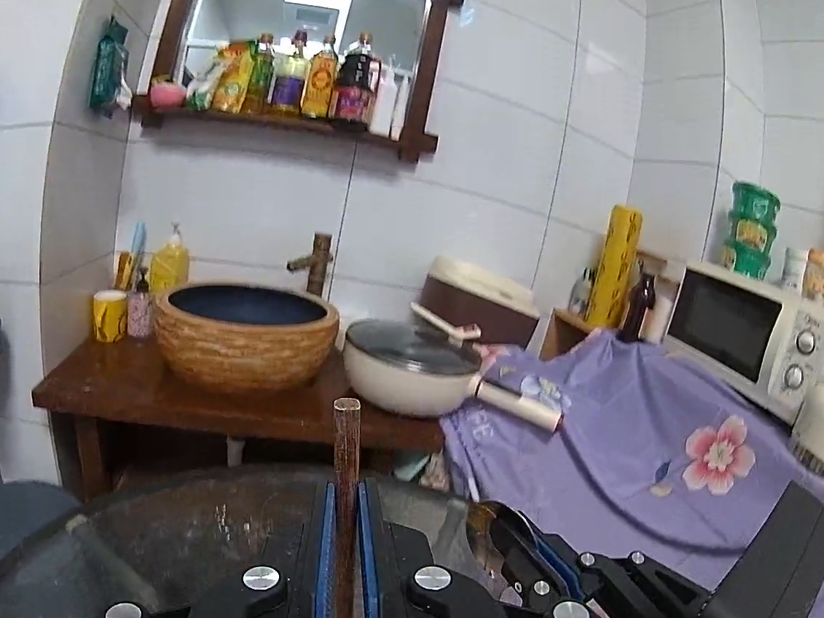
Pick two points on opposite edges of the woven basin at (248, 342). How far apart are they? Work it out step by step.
Physical size ≈ 34.6 cm
Edges: (154, 332), (332, 345)
Size in pixels = √((332 − 154)² + (345 − 332)²) = 178 px
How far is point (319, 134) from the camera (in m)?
1.005
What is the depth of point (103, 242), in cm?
94.0
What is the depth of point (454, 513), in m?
0.610
